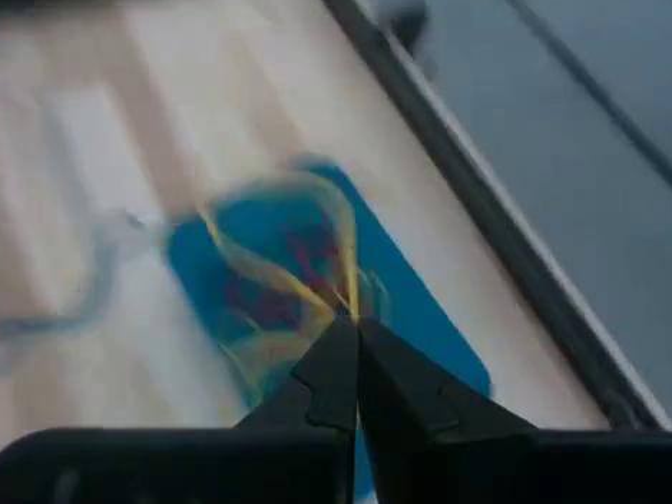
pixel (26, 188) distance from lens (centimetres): 33.2
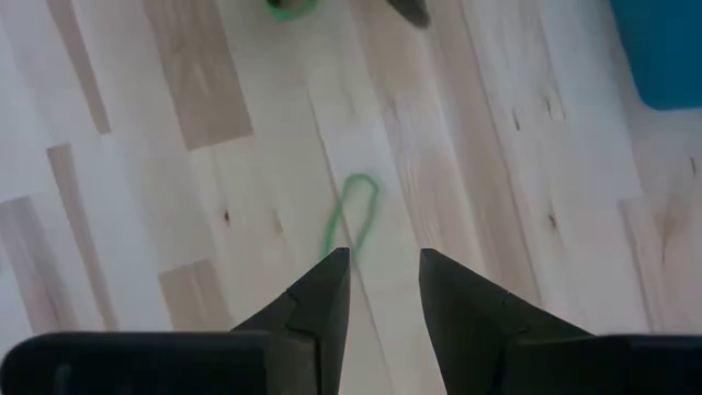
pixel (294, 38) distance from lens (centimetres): 24.2
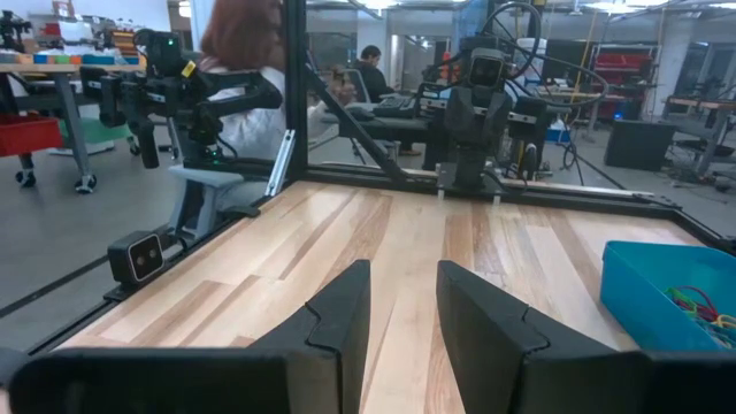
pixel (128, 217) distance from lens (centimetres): 263.2
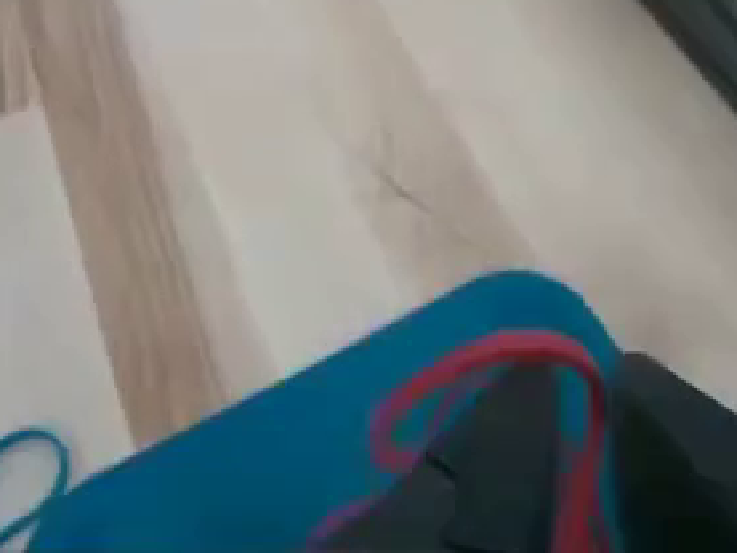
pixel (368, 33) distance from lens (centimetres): 33.6
